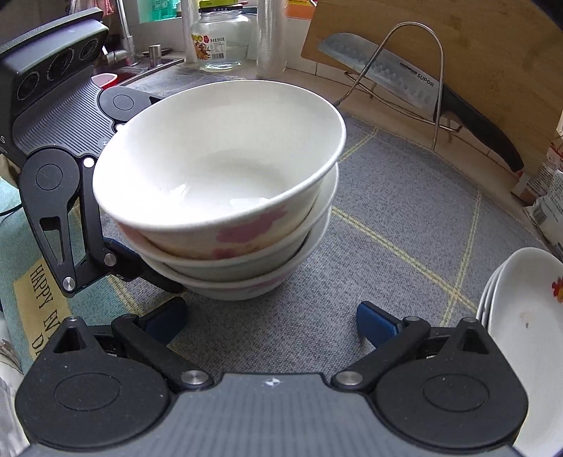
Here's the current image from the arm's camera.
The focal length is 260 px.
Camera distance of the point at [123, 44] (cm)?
46.0

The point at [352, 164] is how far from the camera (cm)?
23.5

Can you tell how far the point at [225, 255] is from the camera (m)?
0.087

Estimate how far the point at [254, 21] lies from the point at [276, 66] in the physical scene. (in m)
0.140

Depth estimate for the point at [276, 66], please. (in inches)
14.4

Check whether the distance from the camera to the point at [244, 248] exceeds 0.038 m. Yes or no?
yes

